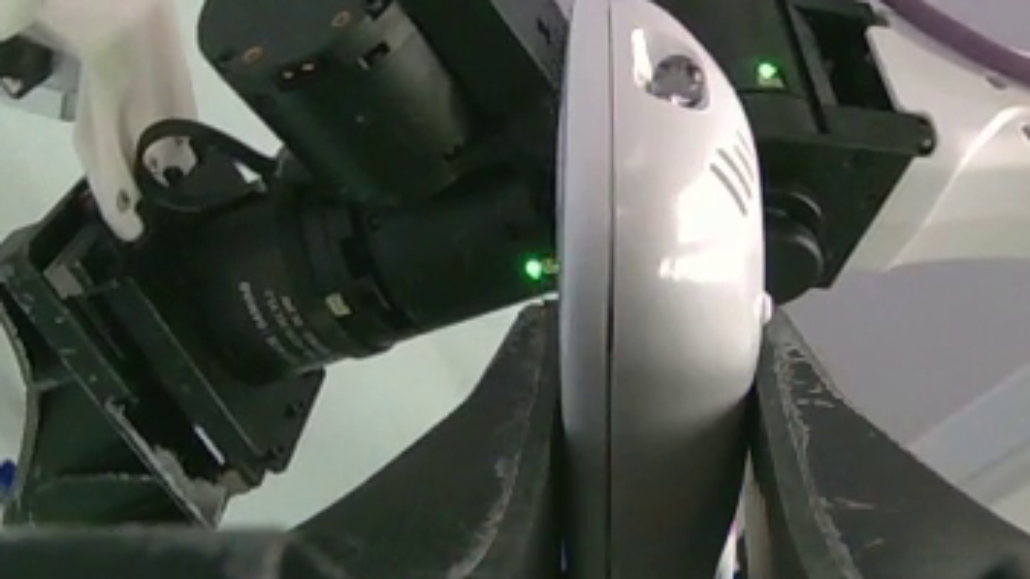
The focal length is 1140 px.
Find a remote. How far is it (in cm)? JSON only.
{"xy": [661, 248], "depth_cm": 10.2}
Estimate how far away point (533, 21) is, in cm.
28.0
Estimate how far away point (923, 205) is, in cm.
31.1
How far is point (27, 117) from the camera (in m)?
0.458
